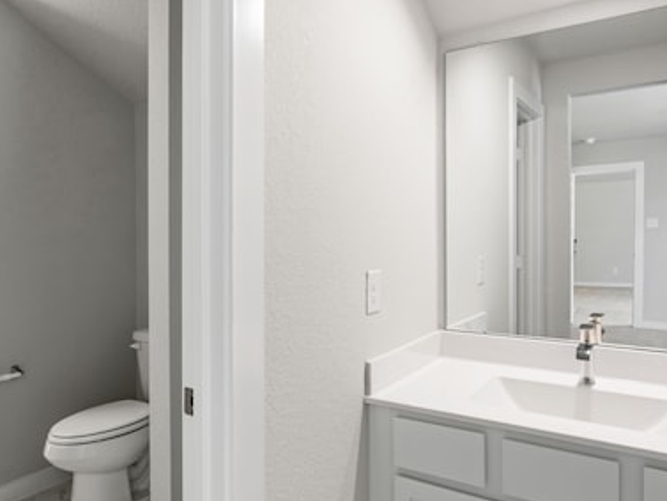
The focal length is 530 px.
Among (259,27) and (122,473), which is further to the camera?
(122,473)

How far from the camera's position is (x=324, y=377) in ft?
4.28

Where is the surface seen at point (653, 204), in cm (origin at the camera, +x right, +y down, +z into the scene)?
(98, -14, 157)

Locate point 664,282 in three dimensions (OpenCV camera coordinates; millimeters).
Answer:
(994, 94, 1558)

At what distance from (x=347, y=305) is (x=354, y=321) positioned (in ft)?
0.19

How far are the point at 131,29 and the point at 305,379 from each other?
2.00 meters

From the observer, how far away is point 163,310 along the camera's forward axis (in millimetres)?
2033

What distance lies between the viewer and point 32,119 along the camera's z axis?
260 cm

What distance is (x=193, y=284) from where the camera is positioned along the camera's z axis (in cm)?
106

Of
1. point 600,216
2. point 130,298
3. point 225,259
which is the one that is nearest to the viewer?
point 225,259

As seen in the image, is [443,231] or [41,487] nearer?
[443,231]

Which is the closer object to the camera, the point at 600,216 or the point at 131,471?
the point at 600,216

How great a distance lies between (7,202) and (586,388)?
8.31 feet

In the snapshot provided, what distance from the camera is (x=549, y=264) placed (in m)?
1.77

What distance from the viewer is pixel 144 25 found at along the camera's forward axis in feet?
7.91

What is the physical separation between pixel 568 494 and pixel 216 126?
112cm

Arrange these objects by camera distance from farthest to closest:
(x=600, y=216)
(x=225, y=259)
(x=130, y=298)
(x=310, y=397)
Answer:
(x=130, y=298) → (x=600, y=216) → (x=310, y=397) → (x=225, y=259)

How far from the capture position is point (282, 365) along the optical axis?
1.17 m

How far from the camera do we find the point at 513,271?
182 cm

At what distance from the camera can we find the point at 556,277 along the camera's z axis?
1.75 meters

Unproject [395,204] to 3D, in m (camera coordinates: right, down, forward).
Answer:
(0.19, -0.14, 1.60)

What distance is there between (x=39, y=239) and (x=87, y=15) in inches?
43.4

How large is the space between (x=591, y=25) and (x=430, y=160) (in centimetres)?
64
